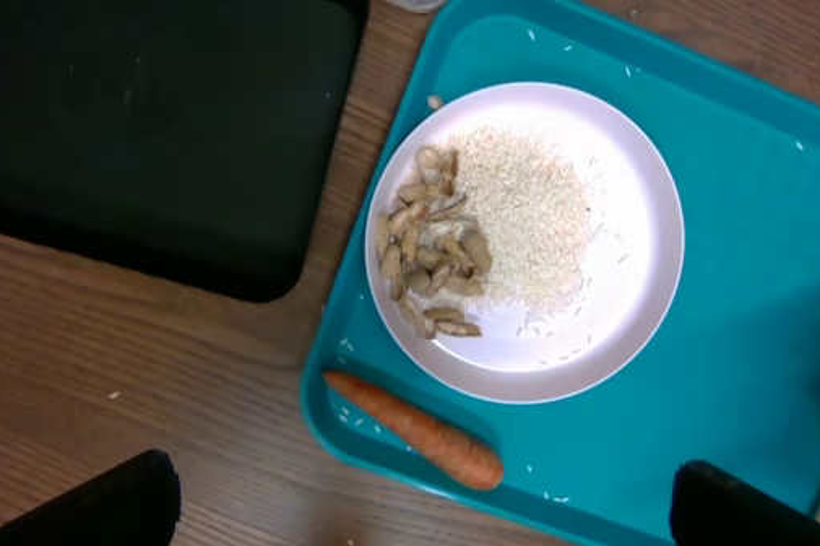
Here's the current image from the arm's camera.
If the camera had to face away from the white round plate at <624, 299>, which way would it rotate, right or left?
left
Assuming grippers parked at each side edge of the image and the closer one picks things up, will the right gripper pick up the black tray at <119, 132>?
no
